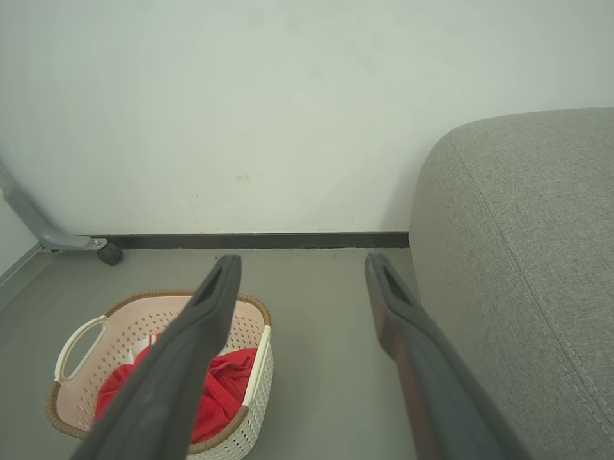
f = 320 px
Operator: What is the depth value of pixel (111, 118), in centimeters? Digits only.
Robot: 65
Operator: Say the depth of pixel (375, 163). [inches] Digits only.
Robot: 24
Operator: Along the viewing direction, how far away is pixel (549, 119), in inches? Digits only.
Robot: 16
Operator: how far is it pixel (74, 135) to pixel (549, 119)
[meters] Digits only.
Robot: 0.88
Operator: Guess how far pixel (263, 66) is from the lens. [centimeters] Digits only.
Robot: 55
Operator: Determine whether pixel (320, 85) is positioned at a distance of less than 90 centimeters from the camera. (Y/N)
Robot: Y
